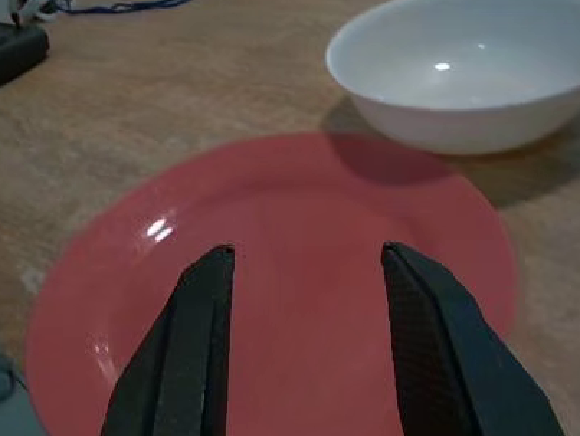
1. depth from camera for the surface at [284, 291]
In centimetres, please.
26.0 centimetres
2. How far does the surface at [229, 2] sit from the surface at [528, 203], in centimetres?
43.3 centimetres
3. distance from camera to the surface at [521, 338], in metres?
0.222 metres
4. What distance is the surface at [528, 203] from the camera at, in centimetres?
27.7 centimetres
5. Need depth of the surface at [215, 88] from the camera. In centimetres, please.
44.2 centimetres
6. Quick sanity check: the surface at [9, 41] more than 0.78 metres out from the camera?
Nope
